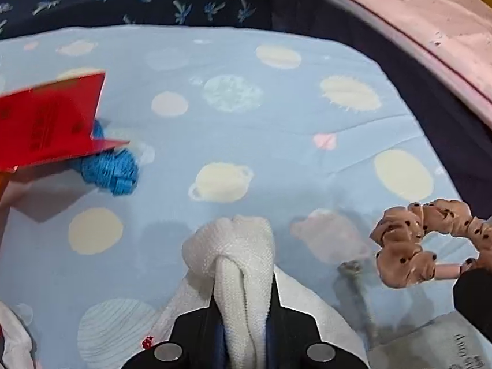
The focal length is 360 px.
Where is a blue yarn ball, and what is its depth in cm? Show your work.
Position in the image: (110, 168)
Endpoints: (102, 151), (108, 191)
Apparent size = √((108 − 102)² + (191 − 151)²) = 40 px
Real size ≈ 2.5 cm
Depth = focal length × real size ÷ apparent size = 360 × 2.5 ÷ 40 = 22.5 cm
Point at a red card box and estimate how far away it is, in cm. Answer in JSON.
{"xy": [41, 120], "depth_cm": 19.1}
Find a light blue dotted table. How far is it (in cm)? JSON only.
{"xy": [185, 139], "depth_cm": 25.6}
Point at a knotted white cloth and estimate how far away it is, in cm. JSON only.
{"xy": [237, 254], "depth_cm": 10.2}
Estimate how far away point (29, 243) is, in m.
0.185
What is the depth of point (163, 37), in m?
0.346
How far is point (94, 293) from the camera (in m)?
0.175
